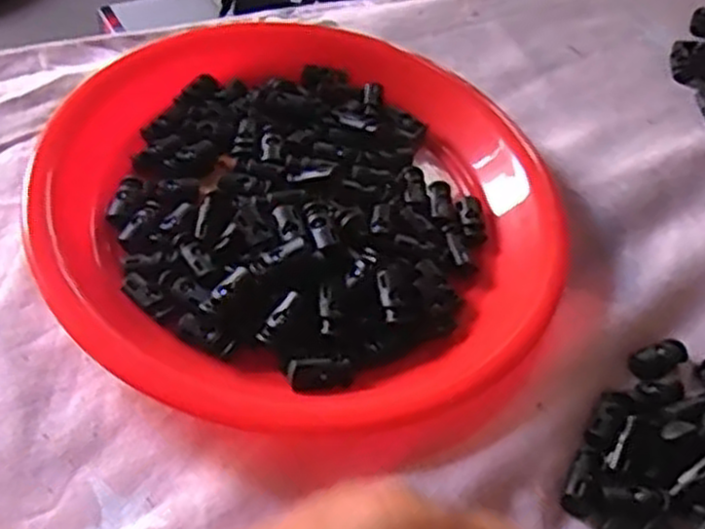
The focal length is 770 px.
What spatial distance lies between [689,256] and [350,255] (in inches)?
7.36

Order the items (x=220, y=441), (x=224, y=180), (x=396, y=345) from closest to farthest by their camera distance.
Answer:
1. (x=220, y=441)
2. (x=396, y=345)
3. (x=224, y=180)

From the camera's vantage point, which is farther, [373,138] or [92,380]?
[373,138]

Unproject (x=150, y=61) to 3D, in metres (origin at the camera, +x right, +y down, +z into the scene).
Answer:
(-0.113, -0.113, 0.420)

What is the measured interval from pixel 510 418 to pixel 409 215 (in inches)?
4.42

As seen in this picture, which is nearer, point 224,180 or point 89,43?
point 224,180

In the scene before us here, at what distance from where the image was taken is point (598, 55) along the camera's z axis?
531 mm

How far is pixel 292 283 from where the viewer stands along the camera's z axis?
1.139 ft

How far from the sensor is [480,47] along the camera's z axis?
1.677 feet

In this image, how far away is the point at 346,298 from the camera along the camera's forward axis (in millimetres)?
354

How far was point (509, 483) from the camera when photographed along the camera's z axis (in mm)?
325

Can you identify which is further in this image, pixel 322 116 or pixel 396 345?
pixel 322 116

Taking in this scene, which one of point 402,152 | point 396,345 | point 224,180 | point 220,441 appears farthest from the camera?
point 402,152

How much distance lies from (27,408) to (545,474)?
215mm

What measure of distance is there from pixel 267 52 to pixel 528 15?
20.6 cm

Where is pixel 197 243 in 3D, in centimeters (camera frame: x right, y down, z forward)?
(-7.4, -1.0, 36.3)

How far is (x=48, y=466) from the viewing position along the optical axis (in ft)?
0.993

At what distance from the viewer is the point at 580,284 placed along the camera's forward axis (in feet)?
1.289

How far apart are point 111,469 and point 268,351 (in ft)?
0.264

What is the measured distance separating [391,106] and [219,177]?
11.9cm

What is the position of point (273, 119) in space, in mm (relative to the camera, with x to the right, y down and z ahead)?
(-44, -80, 421)

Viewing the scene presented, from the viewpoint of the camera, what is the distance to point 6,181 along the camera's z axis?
38.6 centimetres

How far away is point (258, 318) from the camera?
1.124 feet
